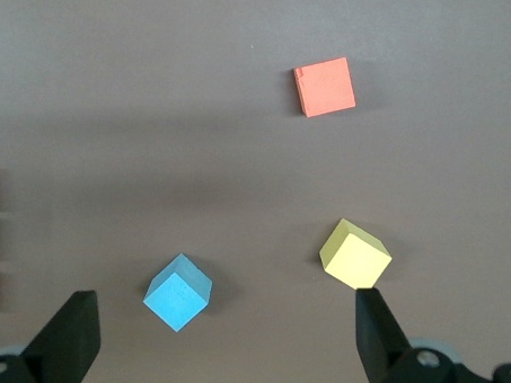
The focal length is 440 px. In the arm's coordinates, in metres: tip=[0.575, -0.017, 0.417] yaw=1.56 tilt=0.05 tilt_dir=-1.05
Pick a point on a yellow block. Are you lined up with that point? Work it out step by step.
Yellow block: pixel (357, 258)
Spot straight below the gripper: (259, 136)
Gap right in the image ≈ 0.123 m
Gap up in the image ≈ -0.146 m
Image right, in the arm's axes = (cos(yaw), sin(yaw)) = (cos(1.56), sin(1.56)) = (0.011, 1.000)
Image up, in the arm's axes = (-sin(yaw), cos(yaw)) = (-1.000, 0.011)
Move = gap right × image right + gap up × image up = 0.123 × (0.011, 1.000) + (-0.146) × (-1.000, 0.011) = (0.147, 0.121) m
Target = tip + move = (0.575, -0.017) + (0.147, 0.121) = (0.722, 0.104) m
Length of the move = √(0.147² + 0.121²) = 0.190 m
Lined up (within 0.02 m)? 0.190 ≥ 0.02, so no
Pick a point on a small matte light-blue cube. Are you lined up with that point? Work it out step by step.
Small matte light-blue cube: pixel (178, 292)
Spot straight below the gripper: (259, 136)
Gap right in the image ≈ -0.102 m
Gap up in the image ≈ -0.190 m
Image right, in the arm's axes = (cos(yaw), sin(yaw)) = (cos(1.56), sin(1.56)) = (0.011, 1.000)
Image up, in the arm's axes = (-sin(yaw), cos(yaw)) = (-1.000, 0.011)
Move = gap right × image right + gap up × image up = -0.102 × (0.011, 1.000) + (-0.190) × (-1.000, 0.011) = (0.189, -0.104) m
Target = tip + move = (0.575, -0.017) + (0.189, -0.104) = (0.764, -0.121) m
Length of the move = √(0.189² + (-0.104)²) = 0.216 m
Lined up (within 0.02 m)? 0.216 ≥ 0.02, so no
